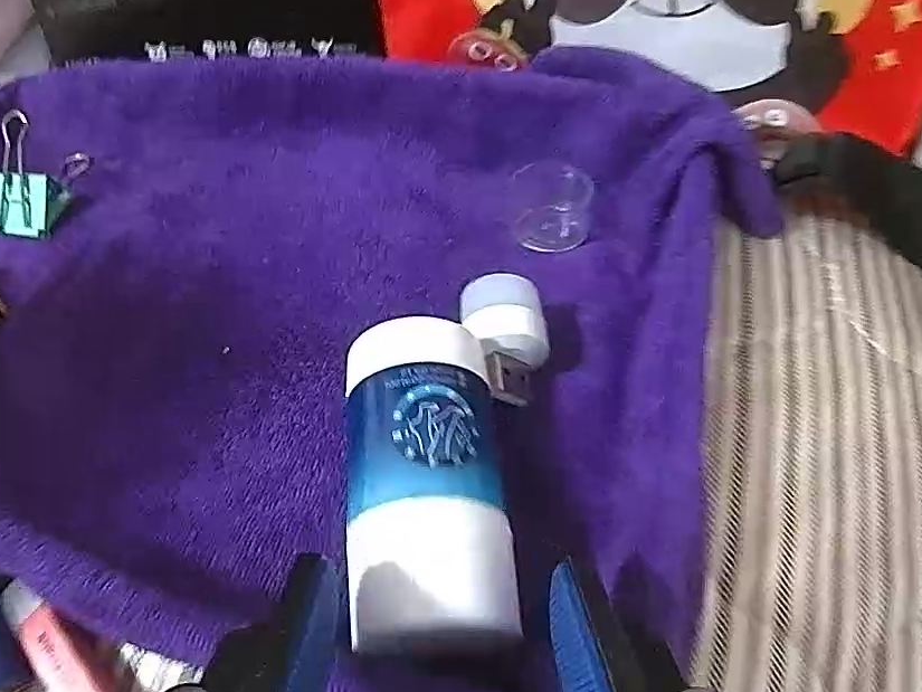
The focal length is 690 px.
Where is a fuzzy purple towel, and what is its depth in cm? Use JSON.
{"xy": [141, 443], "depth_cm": 19.2}
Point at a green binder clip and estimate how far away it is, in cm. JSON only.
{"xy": [24, 201], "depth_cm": 24.5}
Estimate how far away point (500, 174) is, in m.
0.239
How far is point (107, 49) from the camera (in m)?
0.306
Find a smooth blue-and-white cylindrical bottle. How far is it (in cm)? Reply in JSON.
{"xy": [433, 569], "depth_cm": 13.0}
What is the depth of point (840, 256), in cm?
22.3
